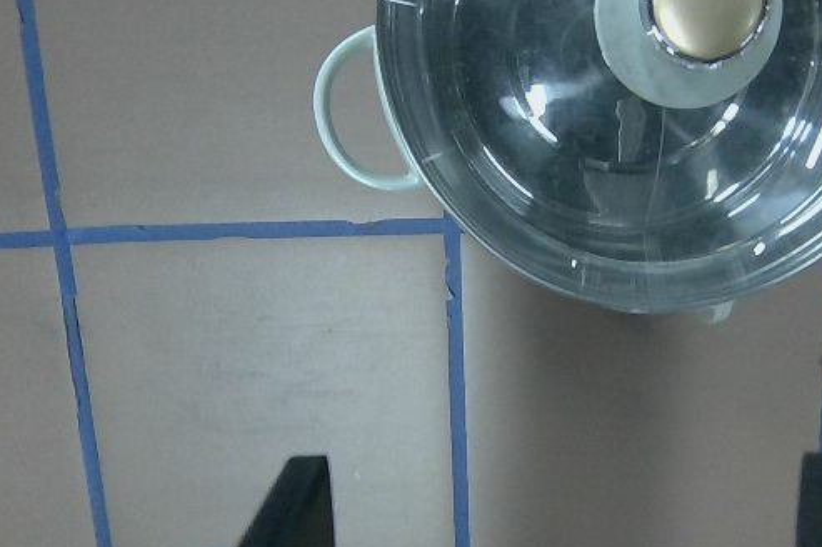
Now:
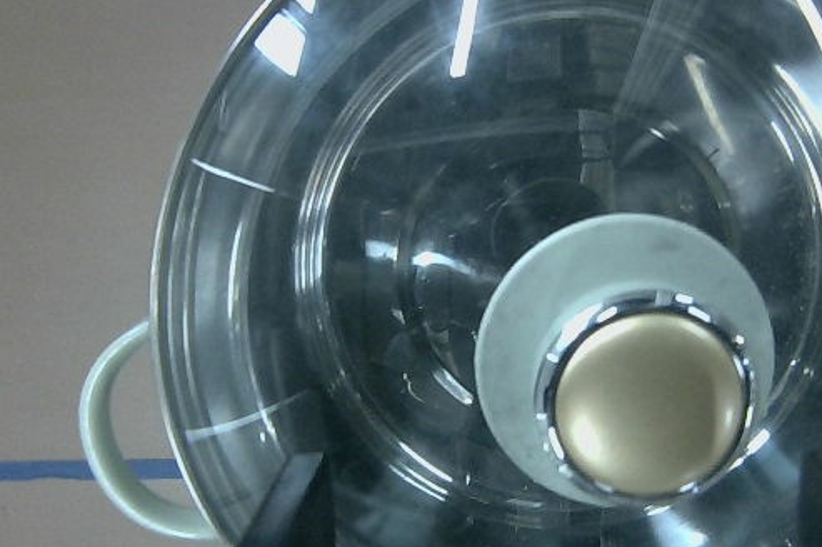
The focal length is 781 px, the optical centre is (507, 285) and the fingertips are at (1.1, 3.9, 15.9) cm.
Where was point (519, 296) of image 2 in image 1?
out of view
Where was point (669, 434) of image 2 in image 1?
[721, 13]
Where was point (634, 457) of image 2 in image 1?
[703, 31]
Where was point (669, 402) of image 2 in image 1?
out of view
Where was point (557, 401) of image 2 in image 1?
[654, 6]
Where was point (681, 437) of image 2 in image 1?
[729, 13]
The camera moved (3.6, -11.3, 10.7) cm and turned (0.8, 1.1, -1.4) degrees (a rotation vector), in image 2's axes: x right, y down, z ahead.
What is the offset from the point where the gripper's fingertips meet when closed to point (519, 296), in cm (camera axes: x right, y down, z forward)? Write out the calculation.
Same point in image 1: out of view, so can't triangulate
Estimated depth ≈ 16.9 cm
Right of the camera = (x - centre x) × depth / focal length = (519 - 507) × 16.9 / 781 = 0.3 cm
Down from the camera = (y - centre y) × depth / focal length = (296 - 285) × 16.9 / 781 = 0.2 cm
From the fingertips = (right, down, depth) - fingertips = (0.3, 0.2, 16.9) - (1.1, 3.9, 15.9) = (-0.8, -3.7, 1.0) cm
Would closing now pinch that exact spot? no
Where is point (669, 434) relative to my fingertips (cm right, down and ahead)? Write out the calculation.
Same point in image 1: (721, 13)
Lens distortion: small
Without the rotation = (721, 13) rotated by (-0.8, -1.1, 1.4) degrees = (710, 32)
Disparity in y = 32 - 434 = -402 px
Pixels from centre = 32 - 285 = -253 px
Depth = (focal length × move down - pixels from centre × move ahead) / disparity = (781 × (-11.3) - (-253) × 10.7) / (-402) = (-8825.3 - (-2707.1)) / (-402) = -6118.2 / (-402) = 15.2 cm
Right of the camera = (x - centre x) × depth / focal length = (669 - 507) × 15.2 / 781 = 3.2 cm
Down from the camera = (y - centre y) × depth / focal length = (434 - 285) × 15.2 / 781 = 2.9 cm
From the fingertips = (right, down, depth) - fingertips = (3.2, 2.9, 15.2) - (1.1, 3.9, 15.9) = (2.1, -1.0, -0.7) cm
Would closing now pinch that exact spot? maybe
